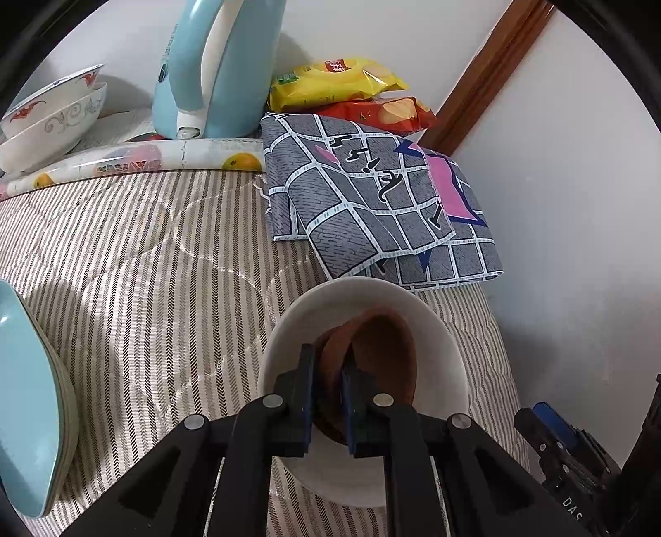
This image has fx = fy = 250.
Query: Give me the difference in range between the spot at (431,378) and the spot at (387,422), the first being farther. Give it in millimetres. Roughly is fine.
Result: 78 mm
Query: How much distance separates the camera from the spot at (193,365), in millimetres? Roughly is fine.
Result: 137 mm
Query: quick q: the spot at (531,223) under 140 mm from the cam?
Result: no
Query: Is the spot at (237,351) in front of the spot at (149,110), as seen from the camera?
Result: yes
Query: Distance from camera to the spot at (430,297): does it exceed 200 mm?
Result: yes
